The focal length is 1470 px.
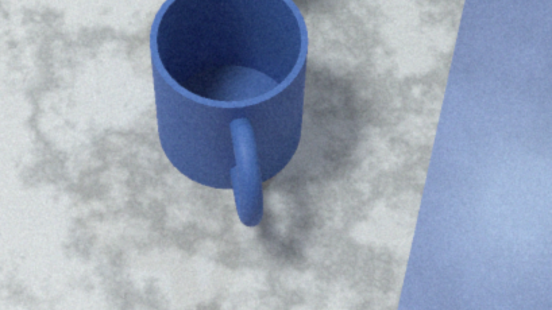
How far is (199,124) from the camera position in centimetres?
63.5

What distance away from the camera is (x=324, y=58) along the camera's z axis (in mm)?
719

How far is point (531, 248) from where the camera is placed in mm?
674

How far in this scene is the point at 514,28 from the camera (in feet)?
2.39

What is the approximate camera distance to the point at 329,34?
726 millimetres

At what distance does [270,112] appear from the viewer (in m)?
0.63

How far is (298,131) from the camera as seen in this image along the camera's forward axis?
0.68 metres
